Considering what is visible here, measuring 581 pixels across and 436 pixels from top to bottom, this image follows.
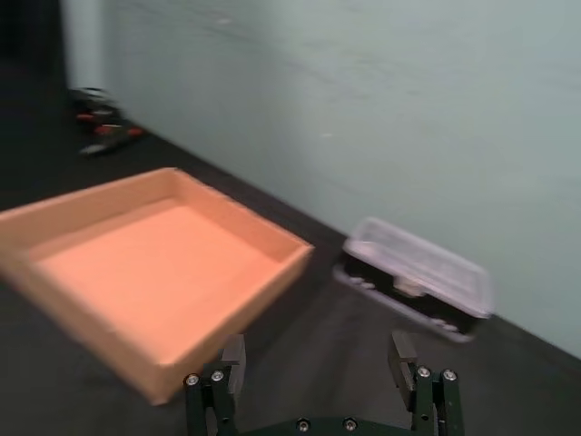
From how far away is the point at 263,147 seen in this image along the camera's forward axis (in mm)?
845

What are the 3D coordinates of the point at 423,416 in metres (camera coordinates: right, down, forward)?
(0.045, 0.066, 0.119)

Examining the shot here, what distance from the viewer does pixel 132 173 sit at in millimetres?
480

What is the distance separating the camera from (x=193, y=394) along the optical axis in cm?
12.6

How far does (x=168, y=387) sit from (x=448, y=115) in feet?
2.00

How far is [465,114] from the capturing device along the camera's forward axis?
61.5cm

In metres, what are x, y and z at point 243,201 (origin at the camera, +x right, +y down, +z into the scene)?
(-0.064, -0.025, 0.499)

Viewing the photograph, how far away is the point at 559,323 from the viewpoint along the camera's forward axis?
25.44 inches

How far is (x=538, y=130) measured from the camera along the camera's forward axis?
1.869ft

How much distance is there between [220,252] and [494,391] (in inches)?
11.88

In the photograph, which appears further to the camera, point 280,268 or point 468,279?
point 468,279

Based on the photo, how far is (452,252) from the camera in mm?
701

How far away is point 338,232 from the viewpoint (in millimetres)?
498

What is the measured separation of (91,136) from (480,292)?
0.56m

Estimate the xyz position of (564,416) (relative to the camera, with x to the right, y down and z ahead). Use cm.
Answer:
(25.9, 18.7, 33.5)

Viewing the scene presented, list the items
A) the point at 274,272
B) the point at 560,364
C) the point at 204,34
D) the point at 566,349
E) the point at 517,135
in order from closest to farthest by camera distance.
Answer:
the point at 274,272
the point at 560,364
the point at 517,135
the point at 566,349
the point at 204,34

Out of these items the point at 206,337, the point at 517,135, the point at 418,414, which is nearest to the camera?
the point at 418,414

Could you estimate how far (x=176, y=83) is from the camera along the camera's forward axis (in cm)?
91.6

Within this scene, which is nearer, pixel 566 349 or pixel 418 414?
pixel 418 414

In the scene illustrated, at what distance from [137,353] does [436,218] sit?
614mm

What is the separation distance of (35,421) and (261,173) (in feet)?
2.32

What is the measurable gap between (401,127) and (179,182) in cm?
43.9

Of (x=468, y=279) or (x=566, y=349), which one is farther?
(x=566, y=349)
